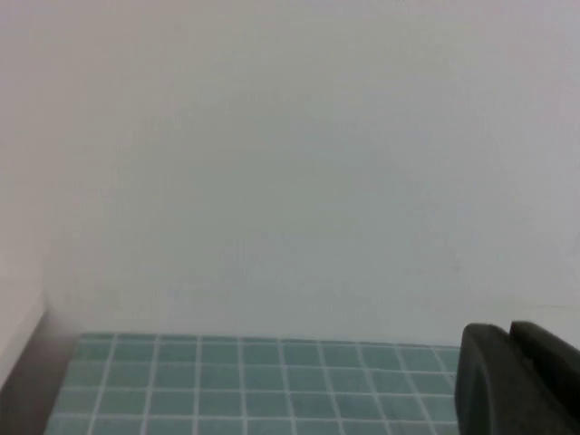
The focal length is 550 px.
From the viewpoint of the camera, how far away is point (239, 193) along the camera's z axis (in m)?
0.63

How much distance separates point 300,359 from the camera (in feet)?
2.22

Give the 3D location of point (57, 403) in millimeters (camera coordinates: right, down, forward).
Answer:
(-240, 183, 568)

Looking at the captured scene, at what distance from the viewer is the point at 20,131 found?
568 mm

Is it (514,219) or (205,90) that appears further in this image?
(514,219)

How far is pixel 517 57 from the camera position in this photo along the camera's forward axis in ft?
2.00

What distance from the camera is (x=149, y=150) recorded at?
59.4 cm

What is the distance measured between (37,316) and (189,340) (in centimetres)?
17.8

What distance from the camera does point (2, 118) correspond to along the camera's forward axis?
1.839 ft

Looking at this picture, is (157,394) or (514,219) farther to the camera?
(514,219)

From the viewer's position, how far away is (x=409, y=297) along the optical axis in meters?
0.72

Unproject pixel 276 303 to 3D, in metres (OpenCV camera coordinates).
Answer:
(-0.020, 0.099, 0.695)

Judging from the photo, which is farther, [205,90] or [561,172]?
[561,172]

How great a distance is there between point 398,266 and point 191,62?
34.8 cm

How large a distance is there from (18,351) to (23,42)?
0.32m

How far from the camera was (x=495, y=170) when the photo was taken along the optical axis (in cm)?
66.0

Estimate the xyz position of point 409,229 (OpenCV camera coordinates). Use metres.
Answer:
(0.143, 0.006, 0.677)

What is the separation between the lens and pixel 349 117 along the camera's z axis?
1.995 ft

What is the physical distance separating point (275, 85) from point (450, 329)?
1.332ft

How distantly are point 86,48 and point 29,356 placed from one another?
37.8 centimetres

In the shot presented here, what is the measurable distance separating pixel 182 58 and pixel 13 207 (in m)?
0.24
